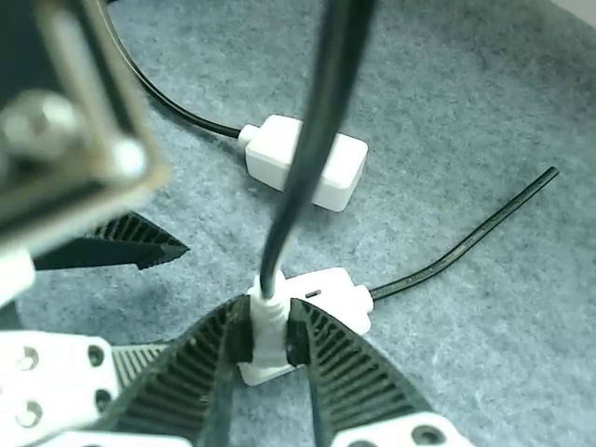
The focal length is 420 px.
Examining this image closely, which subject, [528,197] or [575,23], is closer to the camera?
[528,197]

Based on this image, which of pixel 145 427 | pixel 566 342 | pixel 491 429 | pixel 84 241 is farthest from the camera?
pixel 566 342

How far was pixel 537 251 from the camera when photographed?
0.211m

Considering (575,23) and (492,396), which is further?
(575,23)

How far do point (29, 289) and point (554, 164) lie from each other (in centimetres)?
26.4

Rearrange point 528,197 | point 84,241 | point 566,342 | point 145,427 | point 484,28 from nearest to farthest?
point 145,427 → point 84,241 → point 566,342 → point 528,197 → point 484,28

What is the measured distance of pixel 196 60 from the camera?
221 mm

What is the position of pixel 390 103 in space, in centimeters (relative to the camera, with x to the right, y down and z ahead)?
(4.6, -6.7, 23.6)

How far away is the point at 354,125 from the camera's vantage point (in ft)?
0.733

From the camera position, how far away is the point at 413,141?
0.227 m

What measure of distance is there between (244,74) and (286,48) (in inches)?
1.28

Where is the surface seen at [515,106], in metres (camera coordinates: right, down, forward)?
(0.125, -0.071, 0.255)

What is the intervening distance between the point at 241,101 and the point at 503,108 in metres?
0.155

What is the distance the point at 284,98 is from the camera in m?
0.222

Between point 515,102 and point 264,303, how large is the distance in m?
0.221

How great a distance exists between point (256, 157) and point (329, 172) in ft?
0.107

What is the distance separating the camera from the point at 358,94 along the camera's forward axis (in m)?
0.234

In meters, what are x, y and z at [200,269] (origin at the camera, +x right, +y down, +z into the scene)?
(-0.044, 0.019, 0.173)

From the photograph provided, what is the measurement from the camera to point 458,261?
7.86 inches

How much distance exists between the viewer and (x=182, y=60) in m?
0.219

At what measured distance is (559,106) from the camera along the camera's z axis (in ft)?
0.863

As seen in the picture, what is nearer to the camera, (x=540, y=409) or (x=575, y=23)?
(x=540, y=409)

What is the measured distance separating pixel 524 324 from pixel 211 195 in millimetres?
153
